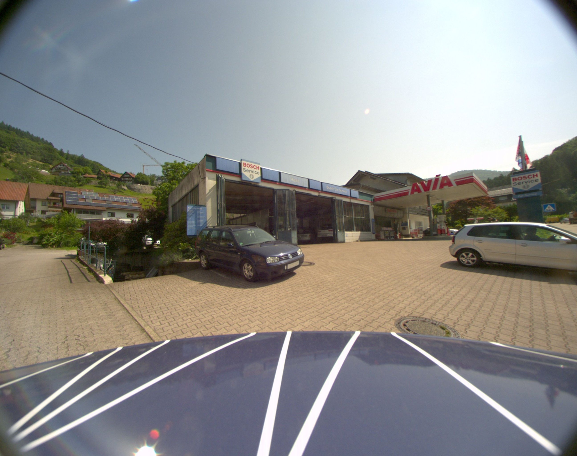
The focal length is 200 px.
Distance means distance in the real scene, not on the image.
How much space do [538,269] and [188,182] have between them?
15.3 metres

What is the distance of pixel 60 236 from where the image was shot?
2712 centimetres

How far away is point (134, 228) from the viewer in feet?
49.6

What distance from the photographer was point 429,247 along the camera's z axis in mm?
12184

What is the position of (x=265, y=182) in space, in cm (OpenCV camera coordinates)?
(-149, -290, 1240)

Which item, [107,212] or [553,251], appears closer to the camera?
[553,251]

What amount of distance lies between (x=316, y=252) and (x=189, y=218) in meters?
6.61

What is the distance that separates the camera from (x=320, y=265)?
7748mm

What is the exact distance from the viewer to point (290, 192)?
13.5 metres

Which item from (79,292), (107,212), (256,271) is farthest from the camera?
(107,212)

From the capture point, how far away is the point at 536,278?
225 inches

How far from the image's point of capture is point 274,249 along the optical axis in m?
5.90

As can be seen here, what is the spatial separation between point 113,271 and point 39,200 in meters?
86.1

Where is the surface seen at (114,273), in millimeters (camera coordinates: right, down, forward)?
(-9647, 2389, 11143)

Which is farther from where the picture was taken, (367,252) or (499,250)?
(367,252)

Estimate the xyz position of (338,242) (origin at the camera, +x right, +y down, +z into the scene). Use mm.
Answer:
(3927, 958, 16439)

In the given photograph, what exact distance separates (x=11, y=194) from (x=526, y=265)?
7923 cm

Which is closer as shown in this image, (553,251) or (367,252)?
(553,251)

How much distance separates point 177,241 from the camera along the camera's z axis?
32.1ft

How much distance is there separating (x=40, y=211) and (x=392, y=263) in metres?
98.2

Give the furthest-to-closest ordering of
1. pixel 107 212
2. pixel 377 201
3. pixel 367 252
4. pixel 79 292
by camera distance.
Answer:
1. pixel 107 212
2. pixel 377 201
3. pixel 367 252
4. pixel 79 292

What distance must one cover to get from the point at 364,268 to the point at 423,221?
32232 mm

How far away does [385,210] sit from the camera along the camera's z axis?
22671 millimetres
